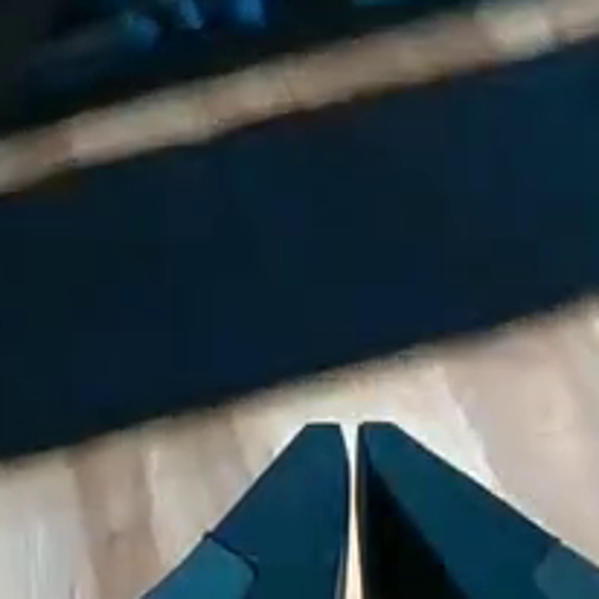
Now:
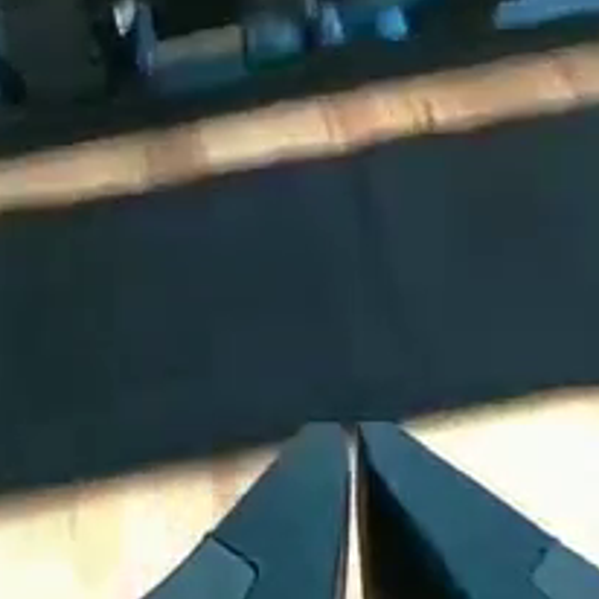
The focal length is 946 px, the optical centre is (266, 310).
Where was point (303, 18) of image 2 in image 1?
[159, 8]
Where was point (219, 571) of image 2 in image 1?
on the gripper
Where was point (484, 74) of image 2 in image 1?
[344, 52]
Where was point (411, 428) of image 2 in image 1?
[271, 399]
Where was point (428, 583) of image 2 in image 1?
on the gripper
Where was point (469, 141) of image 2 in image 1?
[331, 117]
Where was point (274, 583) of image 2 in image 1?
on the gripper
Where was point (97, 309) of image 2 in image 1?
out of view
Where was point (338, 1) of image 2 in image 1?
out of view
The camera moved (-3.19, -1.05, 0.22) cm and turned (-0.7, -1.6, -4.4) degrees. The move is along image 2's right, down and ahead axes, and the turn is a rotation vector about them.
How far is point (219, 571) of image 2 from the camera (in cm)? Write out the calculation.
Match in image 1: it moves with the camera, so can't triangulate
Depth by eye: about 6.8 cm
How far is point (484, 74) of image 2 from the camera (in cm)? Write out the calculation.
Match in image 1: (344, 52)
Lens distortion: small
With the camera's turn undone = (344, 52) rotated by (0.7, 1.6, 4.4) degrees = (391, 47)
Shift in x = 391 - 484 = -93 px
Pixels from centre = 391 - 266 = 125 px
Depth = (focal length * move right - pixels from centre * move ahead) / shift = (946 * (-3.19) - 125 * 0.22) / (-93) = (-3017.74 - 27.5) / (-93) = -3045.24 / (-93) = 32.7 cm
